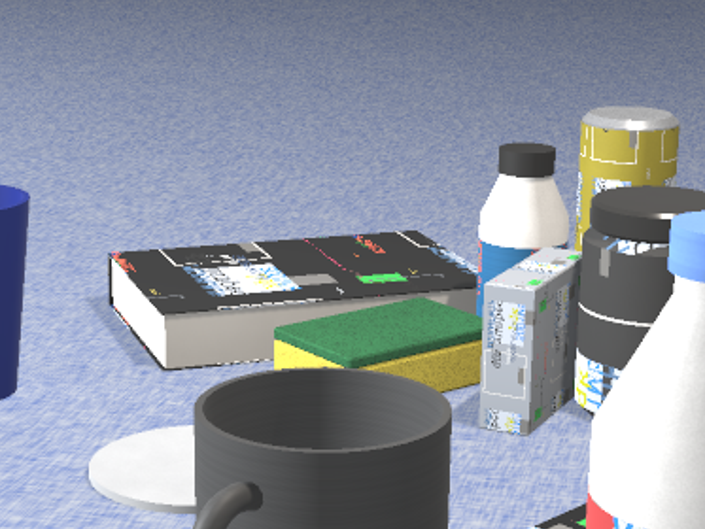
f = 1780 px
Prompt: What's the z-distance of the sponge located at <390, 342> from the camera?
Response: 91.2 cm.

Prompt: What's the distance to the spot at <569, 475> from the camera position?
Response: 82.1 cm.

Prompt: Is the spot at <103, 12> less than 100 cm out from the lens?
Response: Nope.

